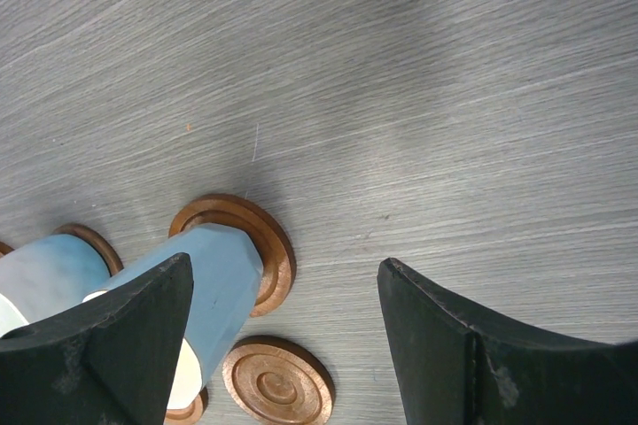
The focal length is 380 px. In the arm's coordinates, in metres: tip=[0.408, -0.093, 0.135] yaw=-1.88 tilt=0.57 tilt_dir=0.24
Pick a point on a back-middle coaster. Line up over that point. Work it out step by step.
Back-middle coaster: pixel (98, 241)
Spot straight below the gripper: (345, 177)
Gap right in the picture ~ -0.229 m
Gap up in the picture ~ -0.084 m
Picture right, in the arm's axes = (cos(yaw), sin(yaw)) = (cos(-1.88), sin(-1.88)) = (-0.304, -0.953)
Picture up, in the arm's axes = (-sin(yaw), cos(yaw)) = (0.953, -0.304)
Move = gap right * picture right + gap up * picture up = -0.229 * (-0.304, -0.953) + (-0.084) * (0.953, -0.304) = (-0.010, 0.244) m
Target = tip + move = (0.408, -0.093) + (-0.010, 0.244) = (0.398, 0.151) m
Distance to move = sqrt((-0.010)**2 + 0.244**2) = 0.244 m
Lined up before the move (within 0.02 m)? 0.244 >= 0.02, so no
